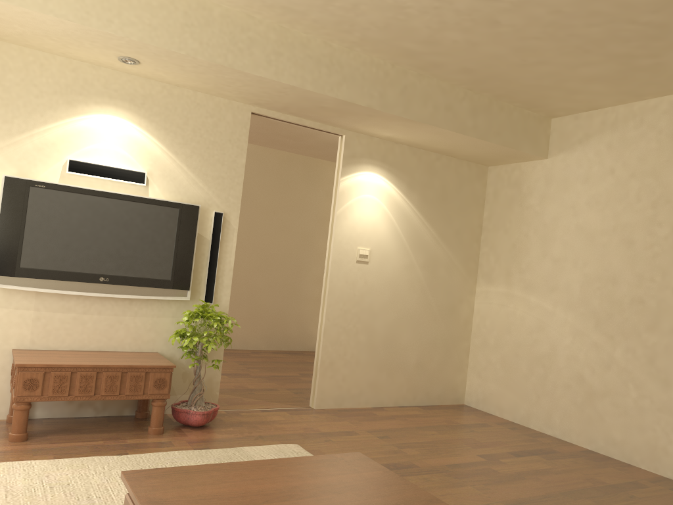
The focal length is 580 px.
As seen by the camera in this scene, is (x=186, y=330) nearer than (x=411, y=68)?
Yes

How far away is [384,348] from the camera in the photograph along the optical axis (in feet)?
18.8

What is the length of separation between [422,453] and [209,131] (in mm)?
3031

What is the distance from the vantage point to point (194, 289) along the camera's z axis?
474cm

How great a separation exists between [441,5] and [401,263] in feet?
8.98

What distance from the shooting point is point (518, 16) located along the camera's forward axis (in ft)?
12.0

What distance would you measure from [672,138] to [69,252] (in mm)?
4717

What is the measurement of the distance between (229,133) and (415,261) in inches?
89.3

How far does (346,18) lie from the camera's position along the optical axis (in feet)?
13.0

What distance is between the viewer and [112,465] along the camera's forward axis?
344 cm

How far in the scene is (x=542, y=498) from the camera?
369 centimetres

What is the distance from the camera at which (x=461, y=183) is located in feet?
20.3

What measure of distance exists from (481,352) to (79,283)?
158 inches

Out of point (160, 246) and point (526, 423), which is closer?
point (160, 246)

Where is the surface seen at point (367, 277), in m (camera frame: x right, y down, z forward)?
(0.30, 0.24, 5.61)

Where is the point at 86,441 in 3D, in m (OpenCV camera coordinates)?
(-1.64, 1.24, 3.81)

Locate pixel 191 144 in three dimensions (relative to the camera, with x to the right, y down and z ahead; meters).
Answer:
(-1.17, -0.86, 4.69)

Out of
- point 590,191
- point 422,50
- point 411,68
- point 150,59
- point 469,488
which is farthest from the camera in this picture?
point 590,191

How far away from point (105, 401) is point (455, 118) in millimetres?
3676

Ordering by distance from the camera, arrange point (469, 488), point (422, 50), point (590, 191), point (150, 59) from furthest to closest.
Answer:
point (590, 191)
point (422, 50)
point (150, 59)
point (469, 488)

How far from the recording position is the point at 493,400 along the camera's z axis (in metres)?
5.97

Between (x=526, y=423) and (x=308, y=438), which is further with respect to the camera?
(x=526, y=423)

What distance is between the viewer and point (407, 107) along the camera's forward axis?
15.8 ft
